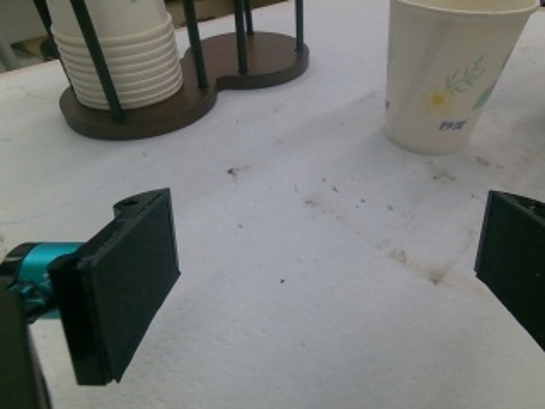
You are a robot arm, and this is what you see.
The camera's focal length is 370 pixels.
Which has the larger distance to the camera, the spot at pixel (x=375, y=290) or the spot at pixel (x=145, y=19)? spot at pixel (x=145, y=19)
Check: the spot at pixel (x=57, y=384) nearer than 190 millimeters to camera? Yes.
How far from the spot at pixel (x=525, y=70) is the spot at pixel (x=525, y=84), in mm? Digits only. 33
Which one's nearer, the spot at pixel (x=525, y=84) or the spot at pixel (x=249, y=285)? spot at pixel (x=249, y=285)
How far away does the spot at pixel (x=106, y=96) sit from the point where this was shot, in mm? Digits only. 224
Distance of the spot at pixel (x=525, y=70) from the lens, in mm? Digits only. 309
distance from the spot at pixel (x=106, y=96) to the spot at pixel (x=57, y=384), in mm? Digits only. 163
